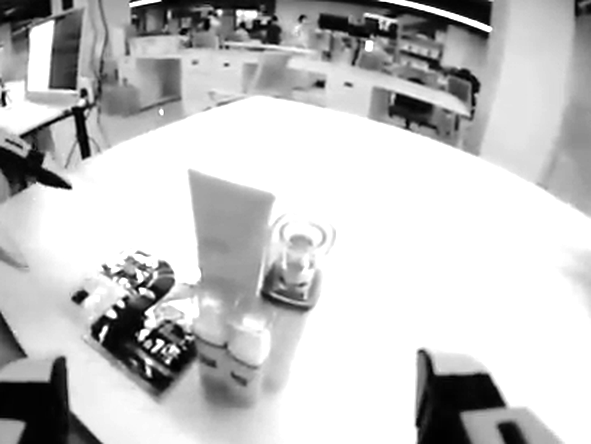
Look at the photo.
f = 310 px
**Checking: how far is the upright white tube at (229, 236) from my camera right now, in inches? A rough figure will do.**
The depth is 7 in.

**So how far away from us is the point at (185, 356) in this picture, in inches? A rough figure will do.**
Approximately 10 in.

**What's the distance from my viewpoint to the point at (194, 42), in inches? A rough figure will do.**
It's roughly 171 in from the lens.

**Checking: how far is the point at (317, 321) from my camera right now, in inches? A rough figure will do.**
I'd estimate 13 in.

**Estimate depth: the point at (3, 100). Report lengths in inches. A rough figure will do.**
Maybe 36 in.

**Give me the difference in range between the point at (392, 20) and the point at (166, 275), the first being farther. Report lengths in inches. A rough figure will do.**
140 in behind.

